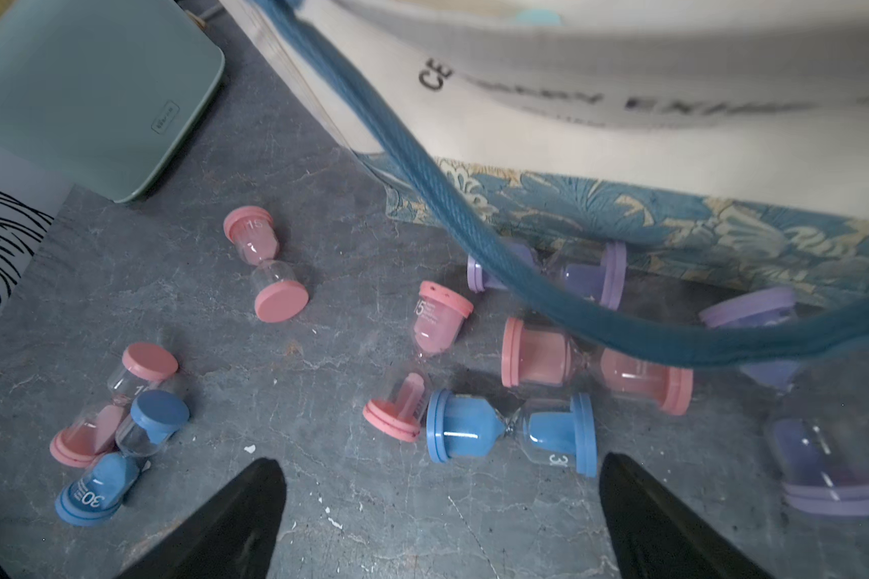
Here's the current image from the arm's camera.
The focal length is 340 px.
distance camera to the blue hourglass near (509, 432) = 237 mm.
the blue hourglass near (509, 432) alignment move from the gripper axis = Right by 46 mm; down by 107 mm.
